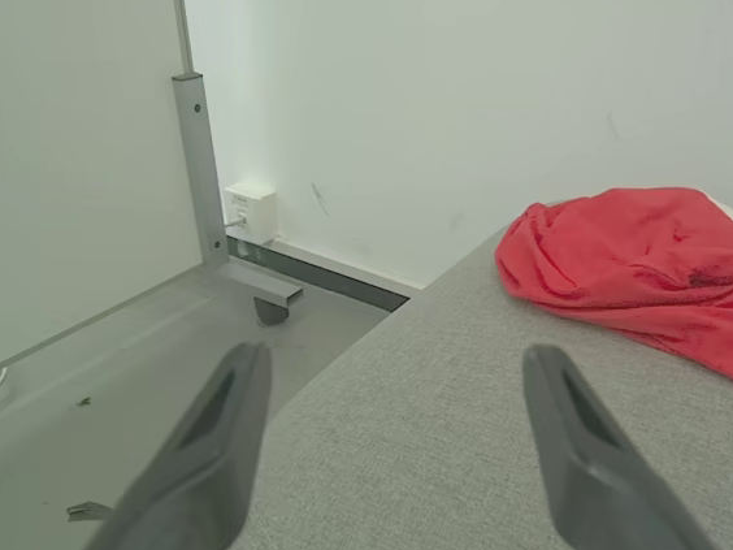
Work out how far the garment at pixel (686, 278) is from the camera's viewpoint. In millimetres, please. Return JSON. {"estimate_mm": 347}
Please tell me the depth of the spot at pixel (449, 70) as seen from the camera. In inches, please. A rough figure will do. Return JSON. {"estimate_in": 33}
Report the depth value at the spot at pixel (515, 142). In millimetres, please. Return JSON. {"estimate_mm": 821}
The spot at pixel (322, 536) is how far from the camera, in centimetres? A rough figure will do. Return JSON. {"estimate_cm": 27}
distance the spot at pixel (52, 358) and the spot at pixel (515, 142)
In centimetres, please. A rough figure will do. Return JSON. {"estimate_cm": 75}
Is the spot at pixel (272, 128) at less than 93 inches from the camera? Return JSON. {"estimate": true}
